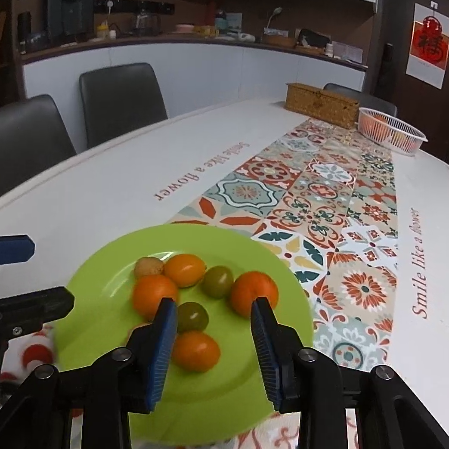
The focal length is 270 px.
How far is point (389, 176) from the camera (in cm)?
50.4
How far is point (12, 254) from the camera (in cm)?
13.2
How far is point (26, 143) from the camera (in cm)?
63.4
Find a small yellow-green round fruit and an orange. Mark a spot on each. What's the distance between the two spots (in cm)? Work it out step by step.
Small yellow-green round fruit: pixel (218, 279), depth ~ 23.1 cm
Orange: pixel (252, 285), depth ~ 21.3 cm
Gap across the image ~ 2.7 cm
Depth gap = 23.1 - 21.3 = 1.8 cm
Straight-line distance = sqrt(gap across the image**2 + depth gap**2) = sqrt(2.7**2 + 1.8**2) = 3.2 cm
